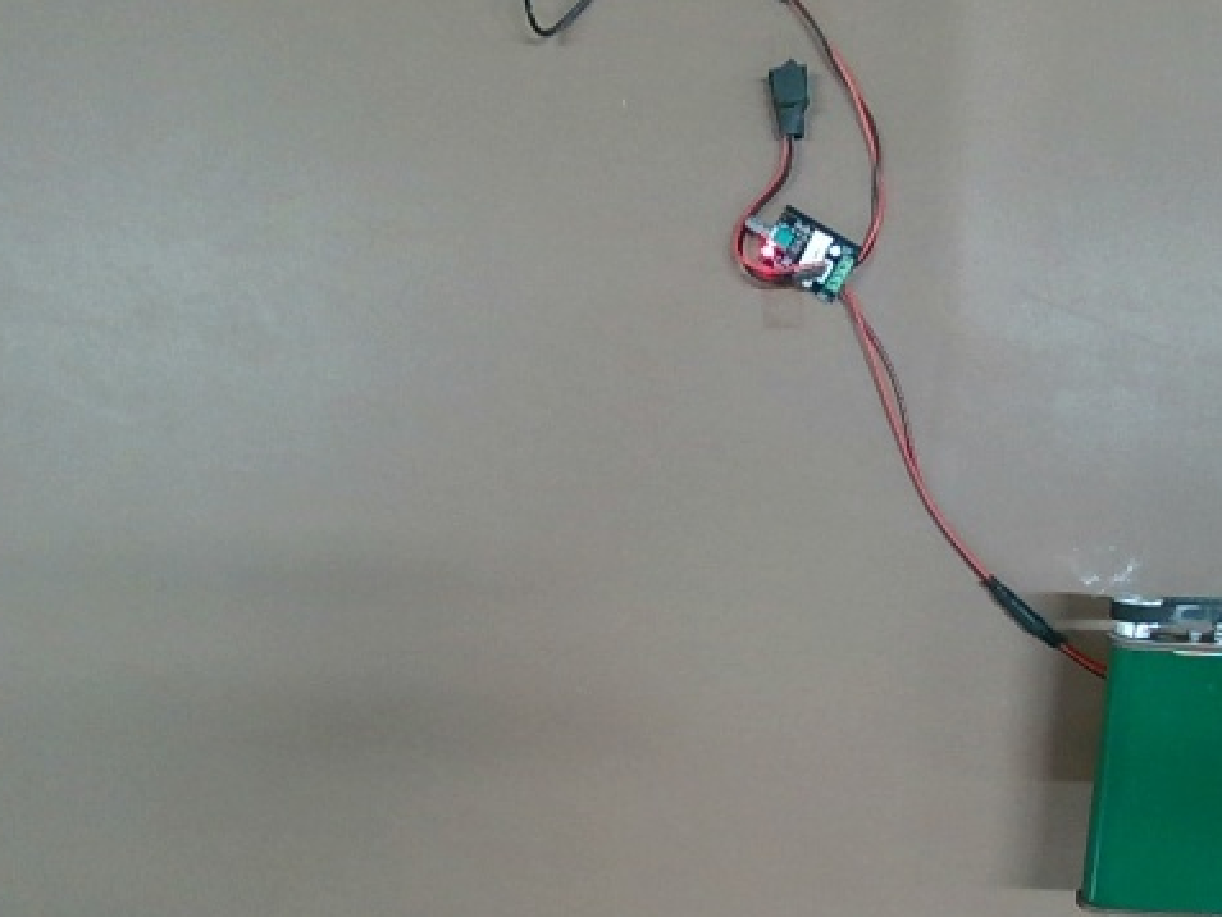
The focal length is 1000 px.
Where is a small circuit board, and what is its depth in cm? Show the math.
Position in the image: (800, 244)
Edges: (769, 231), (846, 276)
Size in pixels = sqrt((846 - 769)**2 + (276 - 231)**2) = 89 px
True size ~ 5.0 cm
Distance from the camera = focal length * true size / size in pixels = 1000 * 5.0 / 89 = 56.2 cm
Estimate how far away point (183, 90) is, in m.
0.549
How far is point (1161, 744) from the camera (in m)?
0.542
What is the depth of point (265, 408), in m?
0.576
